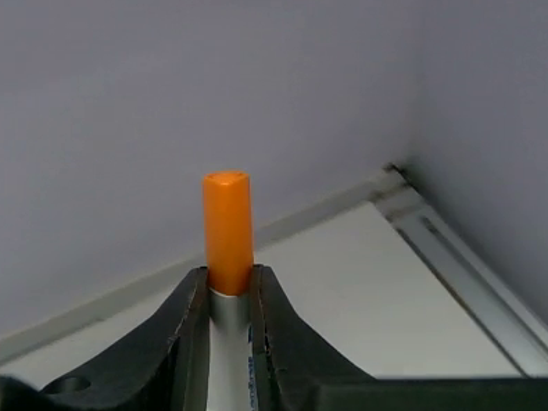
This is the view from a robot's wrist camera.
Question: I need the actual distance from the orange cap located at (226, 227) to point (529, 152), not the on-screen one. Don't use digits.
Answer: Thirty-four centimetres.

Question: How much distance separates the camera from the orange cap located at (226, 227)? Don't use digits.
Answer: Fourteen centimetres.

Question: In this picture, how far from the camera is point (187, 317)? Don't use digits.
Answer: Eleven centimetres.

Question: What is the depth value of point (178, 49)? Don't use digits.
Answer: Forty centimetres.

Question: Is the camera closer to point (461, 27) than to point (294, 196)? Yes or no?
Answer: Yes.

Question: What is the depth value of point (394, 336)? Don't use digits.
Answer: Forty-four centimetres.

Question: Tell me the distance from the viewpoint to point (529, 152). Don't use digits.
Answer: Forty-one centimetres.

